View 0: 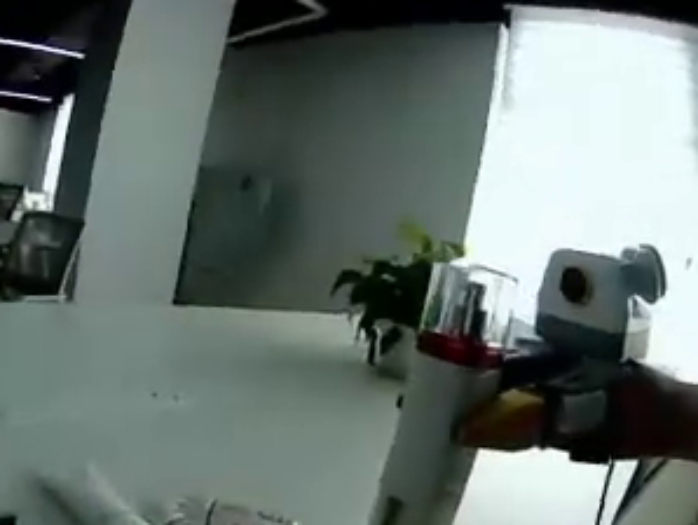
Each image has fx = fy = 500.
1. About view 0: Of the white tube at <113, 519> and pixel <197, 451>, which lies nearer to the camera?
The white tube at <113, 519>.
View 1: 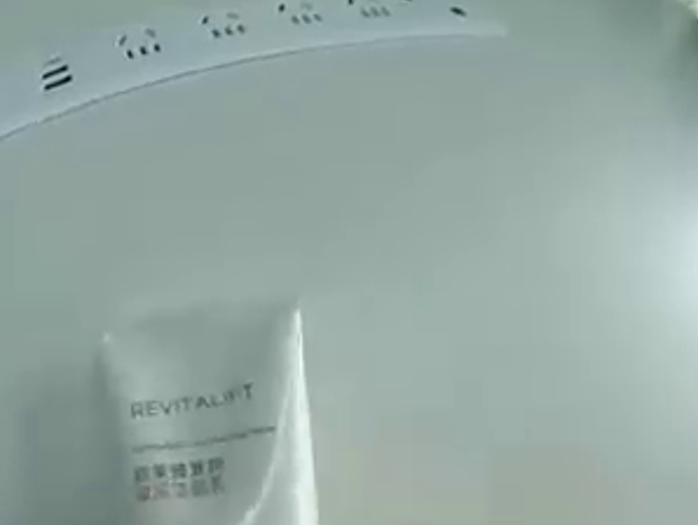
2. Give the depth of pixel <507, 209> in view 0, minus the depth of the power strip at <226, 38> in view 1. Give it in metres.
2.43 meters.
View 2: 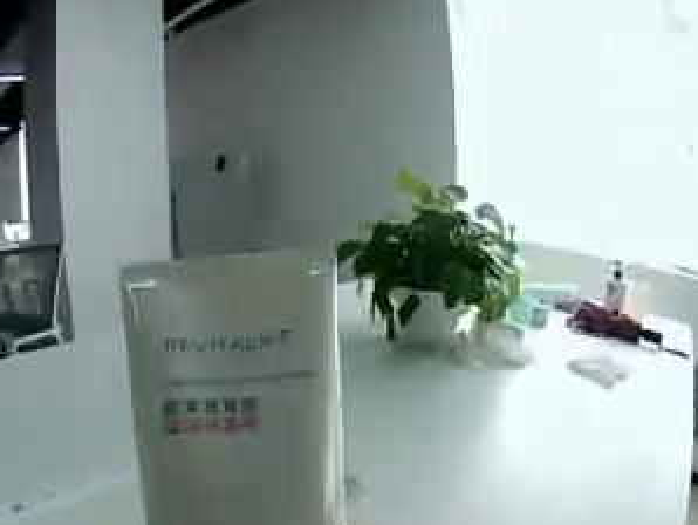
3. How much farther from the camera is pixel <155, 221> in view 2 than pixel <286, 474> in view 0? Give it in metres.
2.45 meters.
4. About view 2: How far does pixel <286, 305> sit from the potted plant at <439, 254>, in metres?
0.88 meters.
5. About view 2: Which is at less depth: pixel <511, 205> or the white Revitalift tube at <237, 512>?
The white Revitalift tube at <237, 512>.
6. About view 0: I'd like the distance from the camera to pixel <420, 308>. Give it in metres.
1.09 meters.
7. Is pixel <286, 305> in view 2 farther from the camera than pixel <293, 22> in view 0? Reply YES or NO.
NO.
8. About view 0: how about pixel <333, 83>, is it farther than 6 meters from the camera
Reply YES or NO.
NO.
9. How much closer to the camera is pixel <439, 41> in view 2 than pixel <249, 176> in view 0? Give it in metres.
1.15 meters.
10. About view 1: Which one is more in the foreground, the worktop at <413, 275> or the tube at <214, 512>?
The tube.
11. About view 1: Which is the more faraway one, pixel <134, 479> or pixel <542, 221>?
Pixel <542, 221>.
